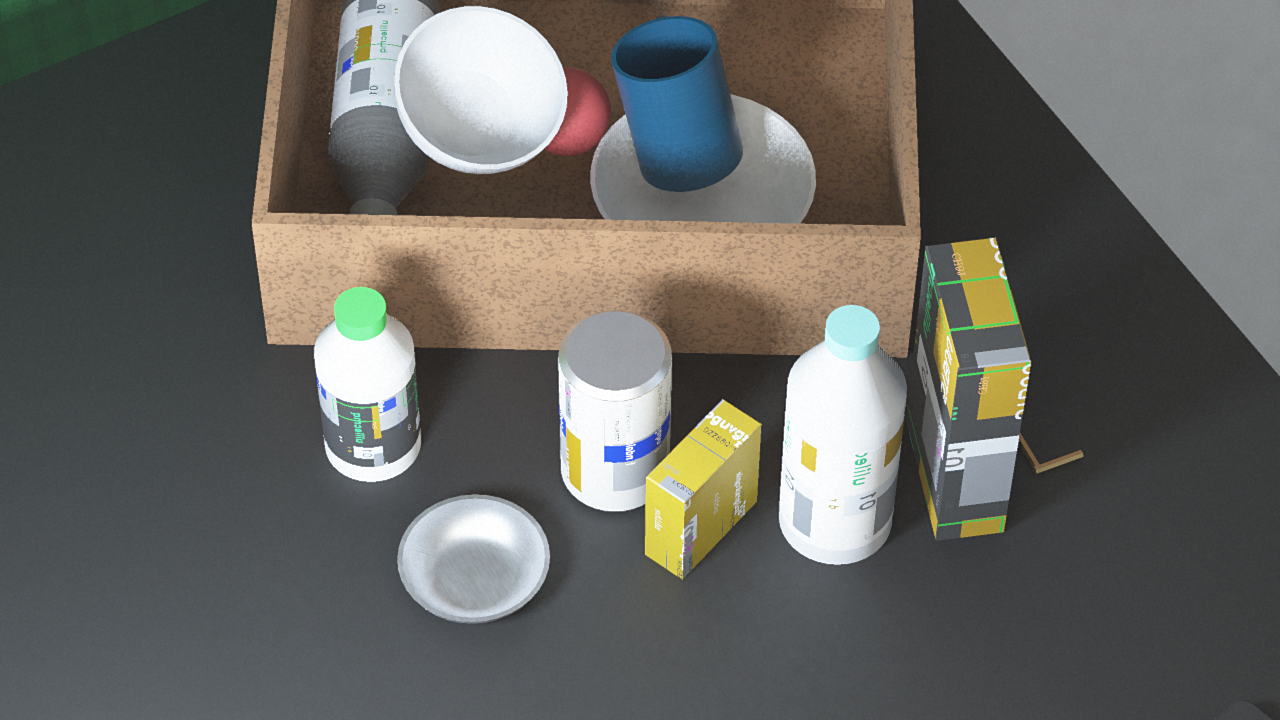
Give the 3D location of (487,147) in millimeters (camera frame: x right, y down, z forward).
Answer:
(-97, -135, 2195)

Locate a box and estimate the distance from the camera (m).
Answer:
(702,489), 2.013 m

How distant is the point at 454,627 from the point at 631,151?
365mm

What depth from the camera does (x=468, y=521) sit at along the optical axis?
2077 millimetres

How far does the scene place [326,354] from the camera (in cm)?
203.6

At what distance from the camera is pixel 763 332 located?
2.149 metres

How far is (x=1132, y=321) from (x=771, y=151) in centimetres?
25.7

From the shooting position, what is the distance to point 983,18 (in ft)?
10.575

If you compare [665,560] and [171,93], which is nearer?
[665,560]

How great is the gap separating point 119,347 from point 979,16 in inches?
50.21

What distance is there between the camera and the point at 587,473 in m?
2.065

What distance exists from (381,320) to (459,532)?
0.483ft

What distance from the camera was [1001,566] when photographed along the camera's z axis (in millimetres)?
2073

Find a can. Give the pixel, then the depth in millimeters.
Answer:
(613,407), 2004 millimeters

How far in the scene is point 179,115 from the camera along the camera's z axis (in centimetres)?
228.2

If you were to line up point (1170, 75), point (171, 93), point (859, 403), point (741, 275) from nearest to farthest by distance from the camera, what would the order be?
1. point (859, 403)
2. point (741, 275)
3. point (171, 93)
4. point (1170, 75)

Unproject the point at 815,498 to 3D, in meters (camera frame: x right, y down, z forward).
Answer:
(0.103, 0.081, 2.024)

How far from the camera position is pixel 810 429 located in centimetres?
197.5

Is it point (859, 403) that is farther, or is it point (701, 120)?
point (701, 120)
